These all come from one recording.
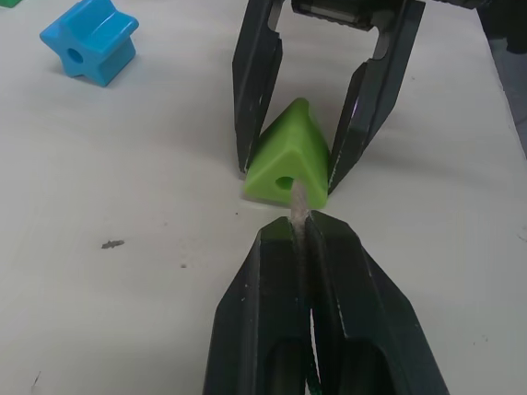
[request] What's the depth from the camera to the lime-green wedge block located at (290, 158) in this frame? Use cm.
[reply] 12.5 centimeters.
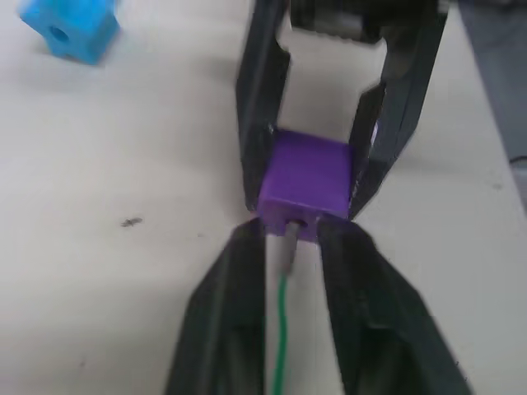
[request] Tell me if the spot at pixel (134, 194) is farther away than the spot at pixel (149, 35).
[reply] No.
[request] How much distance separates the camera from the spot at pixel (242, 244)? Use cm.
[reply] 7.8 centimeters.
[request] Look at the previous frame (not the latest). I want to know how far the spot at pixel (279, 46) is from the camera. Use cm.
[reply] 13.4 centimeters.
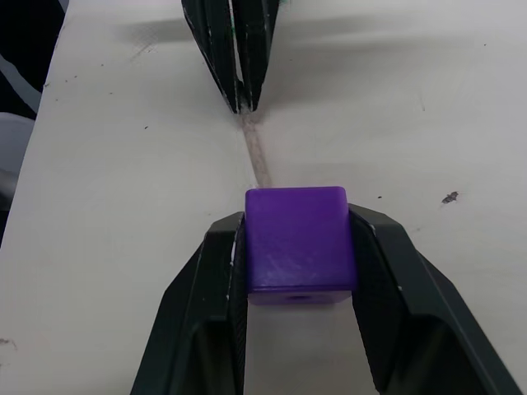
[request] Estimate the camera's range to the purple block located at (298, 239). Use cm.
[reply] 8.3 centimeters.
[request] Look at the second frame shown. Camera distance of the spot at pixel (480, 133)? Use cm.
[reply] 15.9 centimeters.
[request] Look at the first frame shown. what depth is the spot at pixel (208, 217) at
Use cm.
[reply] 13.3 centimeters.
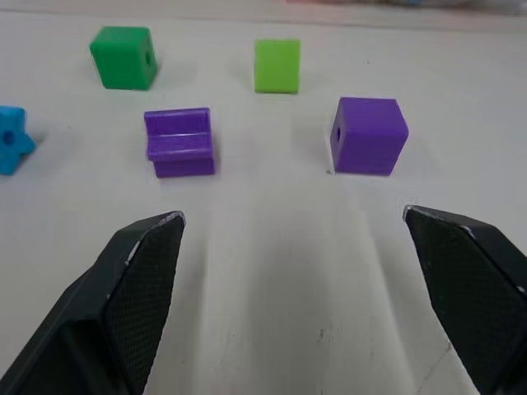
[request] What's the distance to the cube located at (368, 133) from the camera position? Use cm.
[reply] 14.5 centimeters.
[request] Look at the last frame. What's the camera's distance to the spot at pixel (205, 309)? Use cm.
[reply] 11.6 centimeters.
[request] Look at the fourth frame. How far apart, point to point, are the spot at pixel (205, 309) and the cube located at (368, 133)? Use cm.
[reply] 10.1 centimeters.
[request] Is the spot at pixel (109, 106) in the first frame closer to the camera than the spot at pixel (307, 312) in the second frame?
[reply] No.
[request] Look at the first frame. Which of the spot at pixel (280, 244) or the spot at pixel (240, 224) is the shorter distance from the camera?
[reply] The spot at pixel (280, 244).
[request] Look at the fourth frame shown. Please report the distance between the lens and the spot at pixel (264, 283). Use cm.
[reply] 12.5 centimeters.
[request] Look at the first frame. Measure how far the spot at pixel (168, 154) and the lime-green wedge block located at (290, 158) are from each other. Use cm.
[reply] 5.4 centimeters.
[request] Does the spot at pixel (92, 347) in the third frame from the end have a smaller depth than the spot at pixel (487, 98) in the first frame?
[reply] Yes.
